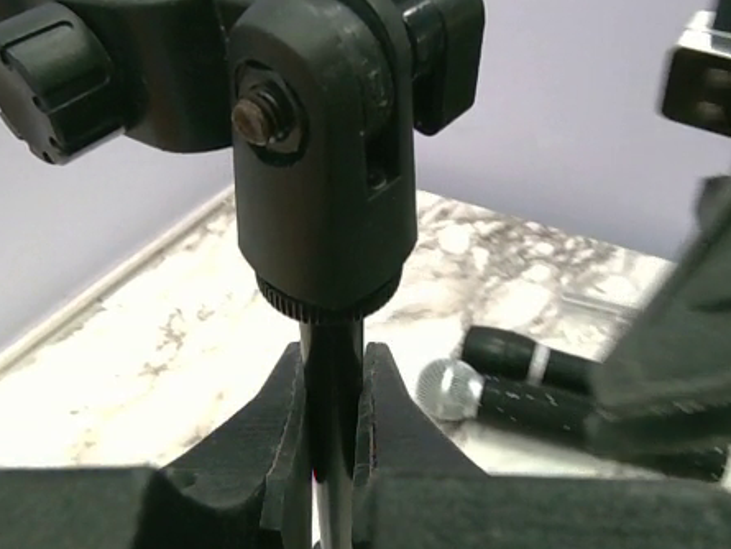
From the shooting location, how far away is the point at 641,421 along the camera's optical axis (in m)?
0.20

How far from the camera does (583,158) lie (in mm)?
705

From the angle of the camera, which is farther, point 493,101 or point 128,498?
point 493,101

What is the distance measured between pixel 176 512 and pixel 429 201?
762mm

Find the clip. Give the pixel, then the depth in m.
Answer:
(105,25), 0.073 m

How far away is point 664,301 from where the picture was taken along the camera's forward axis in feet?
0.56

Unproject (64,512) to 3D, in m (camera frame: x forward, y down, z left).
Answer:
(0.033, 0.012, 0.015)

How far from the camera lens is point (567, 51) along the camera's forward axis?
2.145ft

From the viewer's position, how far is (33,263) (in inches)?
24.59

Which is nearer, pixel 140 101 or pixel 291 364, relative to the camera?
pixel 140 101

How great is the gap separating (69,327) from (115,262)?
4.11 inches

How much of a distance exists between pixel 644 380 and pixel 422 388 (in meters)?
0.37

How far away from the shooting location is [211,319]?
64.0cm

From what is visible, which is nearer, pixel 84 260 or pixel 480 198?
pixel 84 260

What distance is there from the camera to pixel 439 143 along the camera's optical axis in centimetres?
79.7

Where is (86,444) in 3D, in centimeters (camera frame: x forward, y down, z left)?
(52.8, 14.0, 22.9)

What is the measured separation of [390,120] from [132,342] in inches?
23.42

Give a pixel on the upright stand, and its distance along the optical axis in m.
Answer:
(326, 138), 0.068 m

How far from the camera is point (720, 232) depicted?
17.4 centimetres

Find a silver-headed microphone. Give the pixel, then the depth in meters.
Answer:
(472, 392), 0.506 meters
